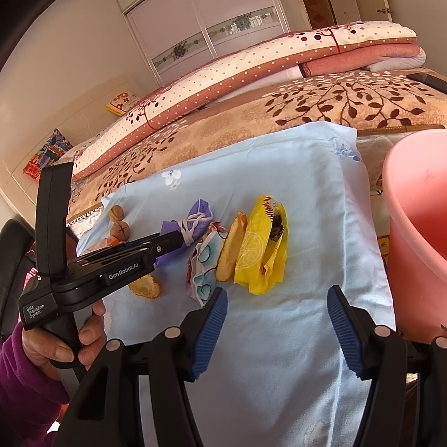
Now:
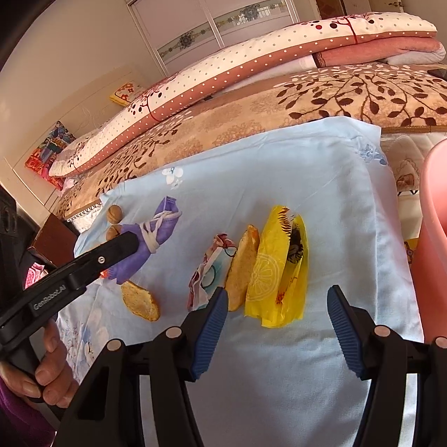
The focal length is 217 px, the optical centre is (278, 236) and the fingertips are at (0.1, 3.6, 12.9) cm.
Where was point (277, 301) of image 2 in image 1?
[261, 272]
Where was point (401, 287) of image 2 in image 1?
[367, 255]
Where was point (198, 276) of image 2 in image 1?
[195, 252]
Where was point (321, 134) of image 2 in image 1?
[302, 137]
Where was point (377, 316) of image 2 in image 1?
[346, 279]
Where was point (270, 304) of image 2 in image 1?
[256, 272]
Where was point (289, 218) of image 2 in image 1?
[272, 205]
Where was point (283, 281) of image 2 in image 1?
[266, 253]
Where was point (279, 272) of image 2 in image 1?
[263, 246]
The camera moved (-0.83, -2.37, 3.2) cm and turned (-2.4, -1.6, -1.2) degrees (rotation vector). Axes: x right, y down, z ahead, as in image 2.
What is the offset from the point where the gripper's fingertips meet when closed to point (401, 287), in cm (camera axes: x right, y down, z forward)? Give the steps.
Match in image 1: (367, 255)
Lens distortion: too large to triangulate
Estimated depth ≈ 12.3 cm
Right of the camera ≈ 8.1 cm
Down from the camera ≈ 3.4 cm
From the fingertips = (right, down, depth) − fingertips = (8.1, 3.4, 12.3) − (0.1, 3.6, 12.9) = (8.0, -0.2, -0.6) cm
Would closing now pinch that exact spot? no
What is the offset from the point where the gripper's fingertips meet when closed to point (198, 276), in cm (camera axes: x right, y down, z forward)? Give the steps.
Match in image 1: (195, 252)
Lens distortion: small
With the camera's turn undone = (195, 252) rotated by (2.4, 1.6, 1.2) degrees = (202, 241)
Parallax in y = 241 − 276 = -35 px
Pixels from centre = 241 − 236 = 5 px
Depth = (focal length × move down − pixels from centre × move ahead) / parallax = (217 × (-2.37) − 5 × 3.2) / (-35) = (-514.29 − 16) / (-35) = -530.29 / (-35) = 15.2 cm
Right of the camera ≈ -6.0 cm
Down from the camera ≈ 2.9 cm
From the fingertips = (right, down, depth) − fingertips = (-6.0, 2.9, 15.2) − (0.1, 3.6, 12.9) = (-6.1, -0.7, 2.3) cm
Would closing now pinch that exact spot? no
